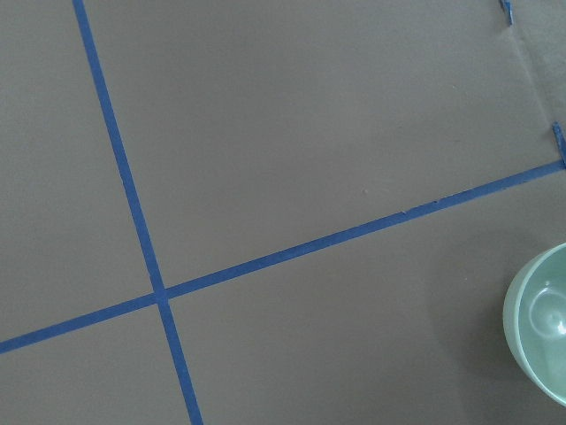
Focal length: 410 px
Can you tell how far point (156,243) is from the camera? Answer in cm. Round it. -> 38 cm
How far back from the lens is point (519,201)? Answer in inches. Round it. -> 15 in
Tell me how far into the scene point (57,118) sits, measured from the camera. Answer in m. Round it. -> 0.39 m
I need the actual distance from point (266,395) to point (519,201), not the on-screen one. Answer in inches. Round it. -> 12 in
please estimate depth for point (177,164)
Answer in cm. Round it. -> 38 cm
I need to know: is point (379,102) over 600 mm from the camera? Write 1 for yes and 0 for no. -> 0
